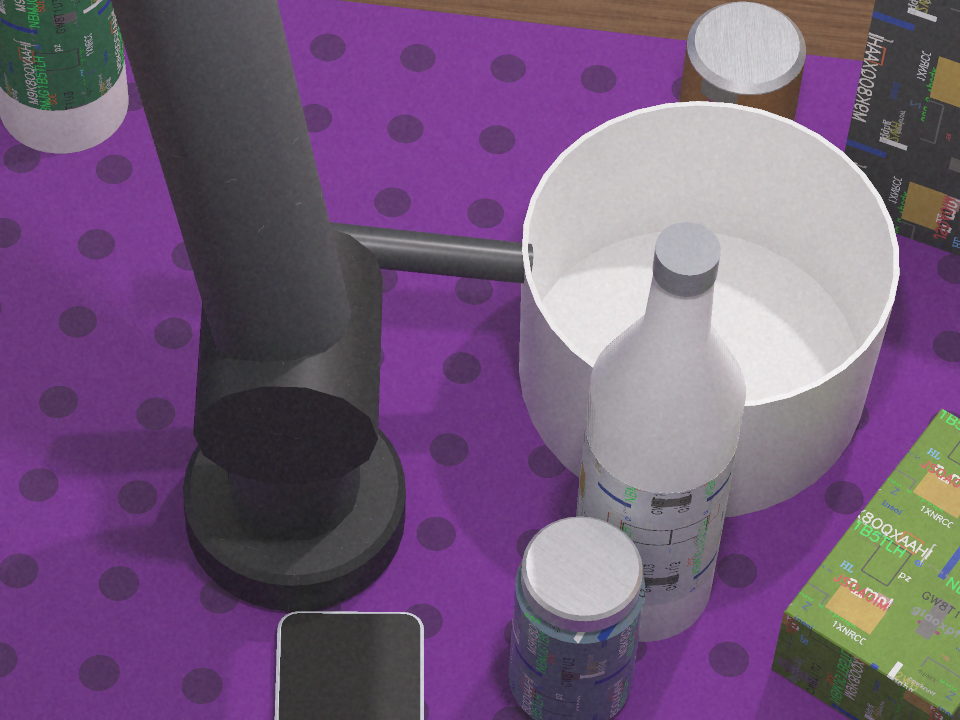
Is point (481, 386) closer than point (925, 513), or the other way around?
point (925, 513)

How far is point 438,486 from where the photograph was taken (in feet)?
5.661

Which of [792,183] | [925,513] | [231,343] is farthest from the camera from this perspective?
[792,183]

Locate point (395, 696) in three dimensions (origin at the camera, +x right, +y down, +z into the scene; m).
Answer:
(-0.044, 0.174, 1.644)

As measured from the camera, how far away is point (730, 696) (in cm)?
165.9

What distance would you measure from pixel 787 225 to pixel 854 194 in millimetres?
75

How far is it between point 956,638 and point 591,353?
11.10 inches

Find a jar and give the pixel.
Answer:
(576, 621)

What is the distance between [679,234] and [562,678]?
264 mm

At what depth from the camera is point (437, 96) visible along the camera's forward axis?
1877 mm

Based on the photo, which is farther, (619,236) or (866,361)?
(619,236)

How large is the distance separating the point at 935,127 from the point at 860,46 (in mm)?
1410

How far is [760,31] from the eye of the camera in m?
1.753

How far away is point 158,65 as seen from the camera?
1344 mm

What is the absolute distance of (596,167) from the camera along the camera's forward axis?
5.725ft

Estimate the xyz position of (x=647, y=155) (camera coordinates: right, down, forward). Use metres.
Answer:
(0.093, -0.113, 1.760)

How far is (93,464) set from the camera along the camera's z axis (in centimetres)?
172.7

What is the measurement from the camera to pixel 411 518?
1714 mm
